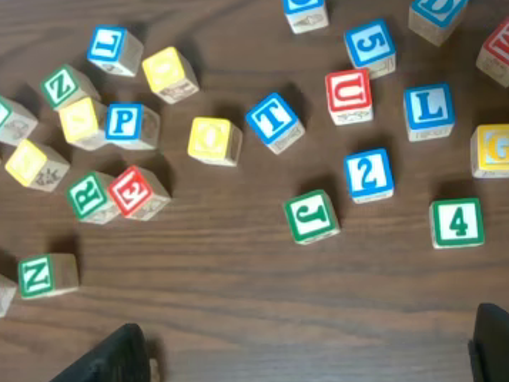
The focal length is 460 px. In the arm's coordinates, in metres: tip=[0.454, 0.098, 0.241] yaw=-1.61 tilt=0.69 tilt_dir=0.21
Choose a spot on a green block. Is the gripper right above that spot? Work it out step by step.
Green block: pixel (458, 225)
Spot straight below the gripper: (367, 315)
Offset right in the image ≈ 0.062 m
Offset up in the image ≈ 0.057 m
Image right, in the arm's axes = (cos(yaw), sin(yaw)) = (cos(-1.61), sin(-1.61)) = (-0.039, -0.999)
Image up, in the arm's axes = (-sin(yaw), cos(yaw)) = (0.999, -0.039)
Move = offset right * image right + offset up * image up = 0.062 * (-0.039, -0.999) + 0.057 * (0.999, -0.039) = (0.055, -0.064) m
New position = tip + move = (0.454, 0.098) + (0.055, -0.064) = (0.509, 0.034) m
Distance to move = sqrt(0.055^2 + (-0.064)^2) = 0.084 m
Lined up (within 0.02 m)? 0.084 >= 0.02, so no
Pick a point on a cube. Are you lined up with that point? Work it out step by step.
Cube: pixel (441, 2)
Spot straight below the gripper: (367, 315)
Offset right in the image ≈ 0.062 m
Offset up in the image ≈ 0.217 m
Image right, in the arm's axes = (cos(yaw), sin(yaw)) = (cos(-1.61), sin(-1.61)) = (-0.039, -0.999)
Image up, in the arm's axes = (-sin(yaw), cos(yaw)) = (0.999, -0.039)
Move = offset right * image right + offset up * image up = 0.062 * (-0.039, -0.999) + 0.217 * (0.999, -0.039) = (0.214, -0.070) m
New position = tip + move = (0.454, 0.098) + (0.214, -0.070) = (0.668, 0.028) m
Distance to move = sqrt(0.214^2 + (-0.070)^2) = 0.225 m
Lined up (within 0.02 m)? 0.225 >= 0.02, so no
